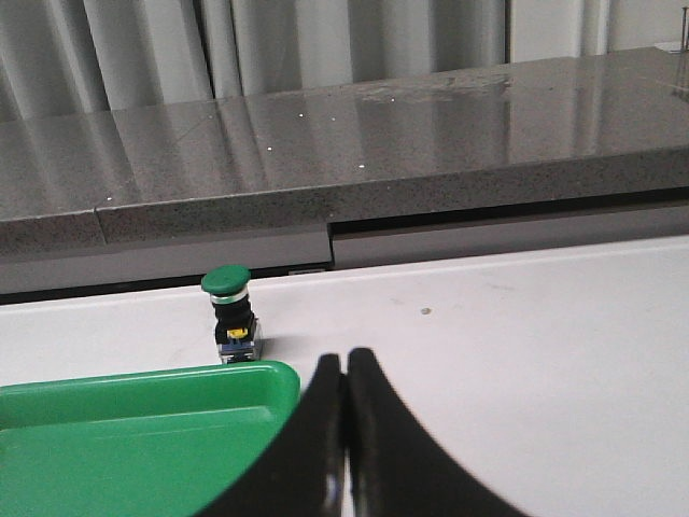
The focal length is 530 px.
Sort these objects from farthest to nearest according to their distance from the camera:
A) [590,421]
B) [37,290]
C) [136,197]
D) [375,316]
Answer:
1. [37,290]
2. [136,197]
3. [375,316]
4. [590,421]

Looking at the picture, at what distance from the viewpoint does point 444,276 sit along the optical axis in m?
0.526

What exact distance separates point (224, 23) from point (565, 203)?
73.0cm

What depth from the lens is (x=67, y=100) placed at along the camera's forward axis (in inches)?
43.12

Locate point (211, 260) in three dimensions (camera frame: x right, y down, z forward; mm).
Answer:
(-138, 15, 564)

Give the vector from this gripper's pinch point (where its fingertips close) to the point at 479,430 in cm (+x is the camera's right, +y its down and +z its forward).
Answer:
(8.7, 8.7, 22.9)

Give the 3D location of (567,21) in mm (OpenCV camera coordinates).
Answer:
(434, -430, 1024)

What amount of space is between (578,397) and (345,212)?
0.264 metres

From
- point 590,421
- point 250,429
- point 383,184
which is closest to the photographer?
point 590,421

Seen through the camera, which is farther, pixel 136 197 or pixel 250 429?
pixel 136 197

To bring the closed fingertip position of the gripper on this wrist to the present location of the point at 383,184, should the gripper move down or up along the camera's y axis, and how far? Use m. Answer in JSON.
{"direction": "up", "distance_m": 0.091}

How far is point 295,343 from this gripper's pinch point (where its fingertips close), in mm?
343

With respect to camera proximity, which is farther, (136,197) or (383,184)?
(136,197)

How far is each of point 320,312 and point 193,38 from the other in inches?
28.94

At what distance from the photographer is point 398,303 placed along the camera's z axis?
490 mm

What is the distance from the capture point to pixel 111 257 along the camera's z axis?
56.4 centimetres

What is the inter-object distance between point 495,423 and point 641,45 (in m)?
0.995

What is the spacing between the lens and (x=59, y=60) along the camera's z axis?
1.054 m

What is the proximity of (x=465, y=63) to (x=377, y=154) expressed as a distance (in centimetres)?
59.2

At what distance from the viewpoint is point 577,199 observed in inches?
21.62

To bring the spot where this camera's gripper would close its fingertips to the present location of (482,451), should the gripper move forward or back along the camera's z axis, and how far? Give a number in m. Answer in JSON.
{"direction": "forward", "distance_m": 0.213}

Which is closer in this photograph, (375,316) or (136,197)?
(375,316)

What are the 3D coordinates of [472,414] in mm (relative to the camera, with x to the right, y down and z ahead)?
(88, 113, 359)

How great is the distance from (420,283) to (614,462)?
23.9 cm

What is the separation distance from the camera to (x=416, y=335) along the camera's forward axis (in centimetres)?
44.4

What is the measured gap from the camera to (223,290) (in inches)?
15.59

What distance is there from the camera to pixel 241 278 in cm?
40.5
